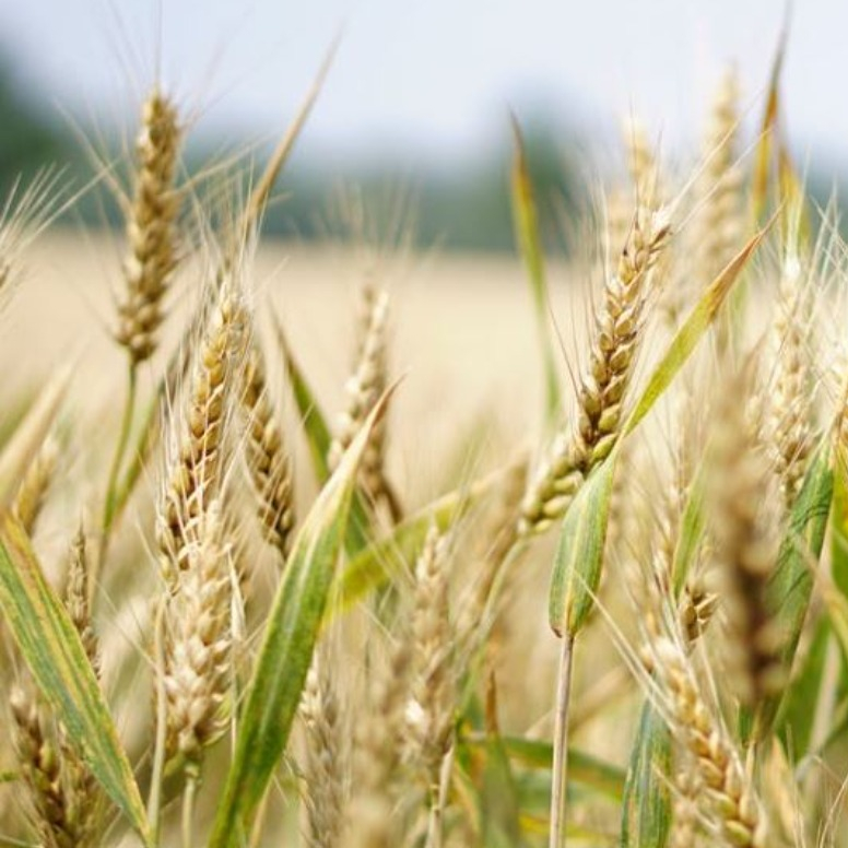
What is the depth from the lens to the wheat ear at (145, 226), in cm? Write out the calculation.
Edges: (163, 89), (134, 366)
Real size across the line of sight ≈ 8.8 cm
Apparent size = sqrt((163 - 134)^2 + (366 - 89)^2) = 279 px
Focal length ≈ 3590 px
Distance from the camera = focal length * real size / apparent size = 3590 * 8.8 / 279 = 113.2 cm
